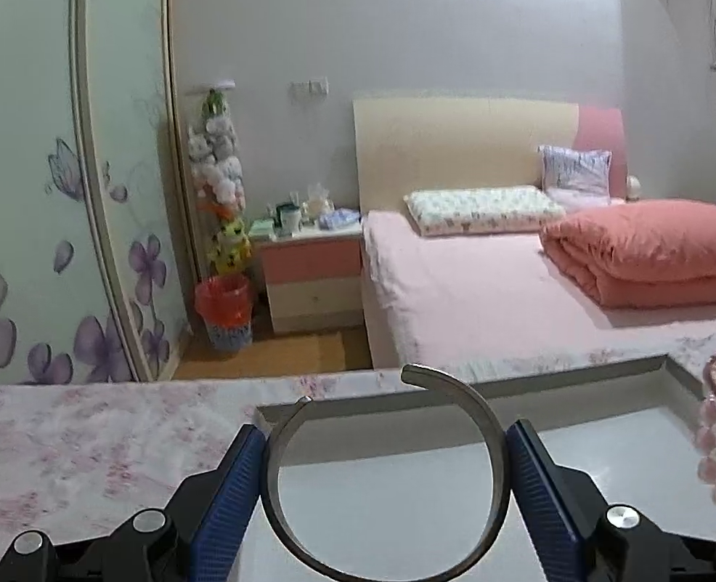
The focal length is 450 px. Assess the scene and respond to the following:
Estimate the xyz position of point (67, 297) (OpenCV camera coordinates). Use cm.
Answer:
(-86.3, 0.7, 112.6)

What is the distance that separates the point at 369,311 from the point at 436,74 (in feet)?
4.04

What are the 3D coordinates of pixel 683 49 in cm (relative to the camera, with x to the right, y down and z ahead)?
(198.9, -156.5, 194.0)

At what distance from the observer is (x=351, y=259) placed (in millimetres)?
1942

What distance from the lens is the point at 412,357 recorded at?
1007 millimetres

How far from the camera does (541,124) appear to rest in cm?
204.7

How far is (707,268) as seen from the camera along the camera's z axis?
102.0 cm

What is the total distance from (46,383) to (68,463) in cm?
92.3

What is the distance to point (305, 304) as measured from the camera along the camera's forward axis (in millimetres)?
2021

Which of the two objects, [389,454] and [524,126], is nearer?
[389,454]

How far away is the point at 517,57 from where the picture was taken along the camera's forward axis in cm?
198.4

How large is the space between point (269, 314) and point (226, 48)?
4.404 feet

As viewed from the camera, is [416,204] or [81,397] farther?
[416,204]

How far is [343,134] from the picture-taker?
209.8cm

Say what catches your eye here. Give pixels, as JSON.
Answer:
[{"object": "silver cuff bangle", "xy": [388, 484]}]

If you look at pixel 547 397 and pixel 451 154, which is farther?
pixel 451 154

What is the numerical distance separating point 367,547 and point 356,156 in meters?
2.08

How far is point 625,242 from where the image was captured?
1.07 meters
